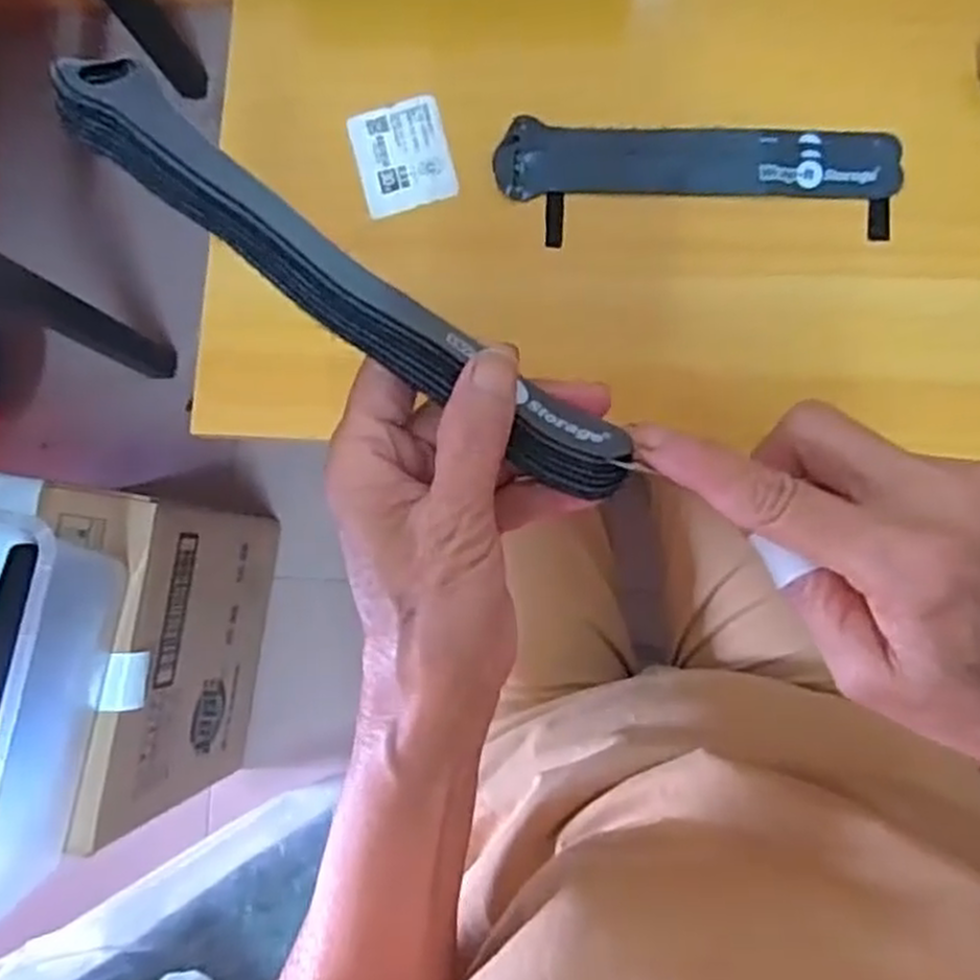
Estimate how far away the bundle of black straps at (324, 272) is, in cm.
24.2
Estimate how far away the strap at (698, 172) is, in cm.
41.9
